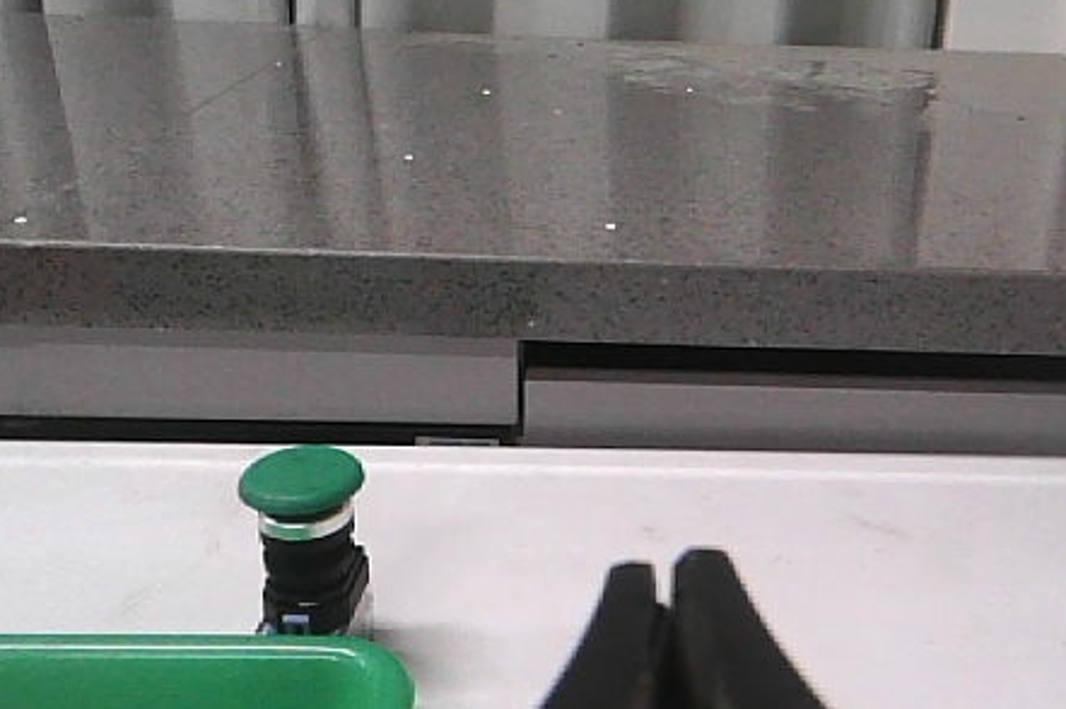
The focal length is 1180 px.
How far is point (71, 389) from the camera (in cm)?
55.8
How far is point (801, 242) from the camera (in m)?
0.56
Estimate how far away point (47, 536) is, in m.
0.48
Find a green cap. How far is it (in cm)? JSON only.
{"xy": [302, 483], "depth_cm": 38.6}
